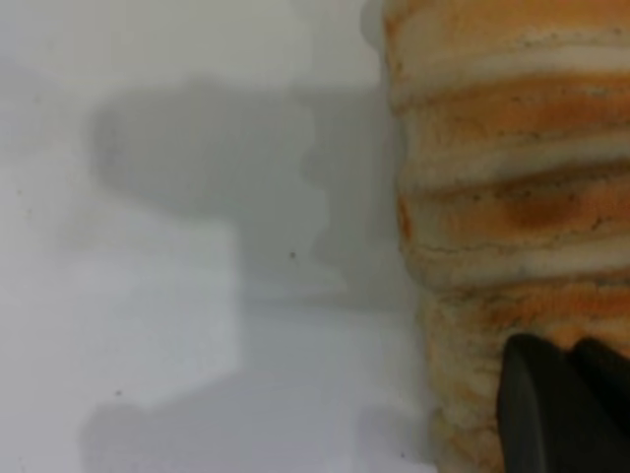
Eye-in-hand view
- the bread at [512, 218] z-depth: 4.8 in
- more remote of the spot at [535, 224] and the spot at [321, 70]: the spot at [321, 70]
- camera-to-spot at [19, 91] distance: 5.3 in
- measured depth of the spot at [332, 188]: 5.7 in
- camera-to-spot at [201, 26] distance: 5.5 in
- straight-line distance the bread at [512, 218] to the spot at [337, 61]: 2.2 in
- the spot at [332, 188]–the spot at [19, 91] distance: 2.9 in
